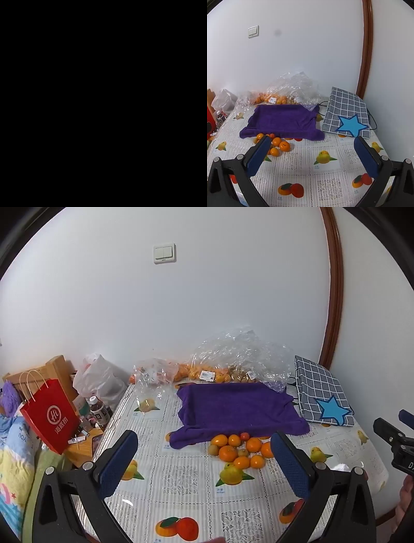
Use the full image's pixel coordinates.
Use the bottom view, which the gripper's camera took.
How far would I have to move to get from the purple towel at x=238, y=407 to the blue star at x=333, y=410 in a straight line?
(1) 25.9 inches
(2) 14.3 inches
(2)
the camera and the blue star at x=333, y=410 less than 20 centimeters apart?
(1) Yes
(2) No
(2)
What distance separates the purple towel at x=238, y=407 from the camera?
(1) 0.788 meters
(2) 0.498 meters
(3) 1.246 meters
(2)
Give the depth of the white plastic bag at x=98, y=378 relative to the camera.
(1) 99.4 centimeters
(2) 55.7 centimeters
(2)
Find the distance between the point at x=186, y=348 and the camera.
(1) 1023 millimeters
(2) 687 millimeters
(2)
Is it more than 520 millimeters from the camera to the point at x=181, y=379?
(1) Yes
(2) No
(1)
